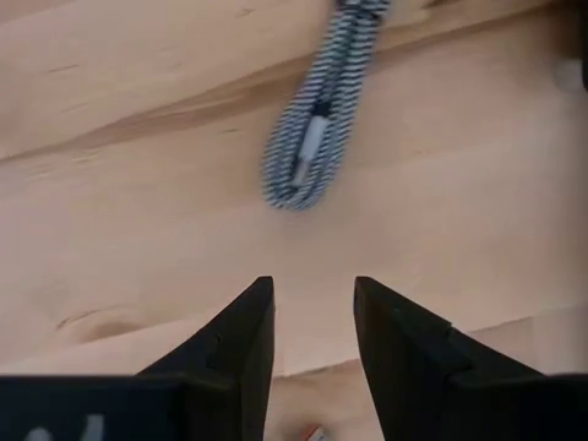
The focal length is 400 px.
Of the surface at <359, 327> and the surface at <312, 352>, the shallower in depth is the surface at <359, 327>.
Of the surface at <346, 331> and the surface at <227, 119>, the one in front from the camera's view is the surface at <227, 119>.
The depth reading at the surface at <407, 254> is 190 millimetres.
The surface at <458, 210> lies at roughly 185 millimetres from the camera.
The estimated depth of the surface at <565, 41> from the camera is 165 millimetres.
